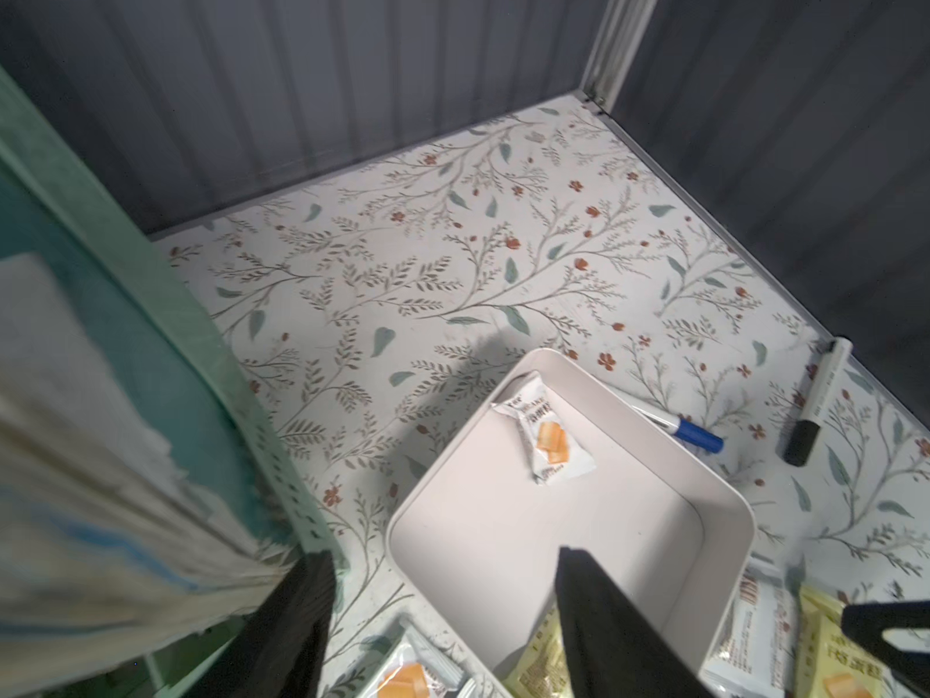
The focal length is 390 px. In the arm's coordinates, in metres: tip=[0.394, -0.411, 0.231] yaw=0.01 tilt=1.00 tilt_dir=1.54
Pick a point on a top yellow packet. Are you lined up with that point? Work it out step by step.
Top yellow packet: at (837, 667)
Going straight down, the gripper lands at: (420, 584)
Gap right in the image ≈ 0.285 m
Gap up in the image ≈ -0.048 m
Image right, in the arm's axes = (cos(yaw), sin(yaw)) = (cos(0.01), sin(0.01)) = (1.000, 0.010)
Image up, in the arm's axes = (-sin(yaw), cos(yaw)) = (-0.010, 1.000)
Move = gap right * image right + gap up * image up = 0.285 * (1.000, 0.010) + (-0.048) * (-0.010, 1.000) = (0.285, -0.045) m
Target = tip + move = (0.394, -0.411) + (0.285, -0.045) = (0.679, -0.456) m
Distance to move = sqrt(0.285^2 + (-0.045)^2) = 0.289 m
Lined up (within 0.02 m)? 0.289 >= 0.02, so no
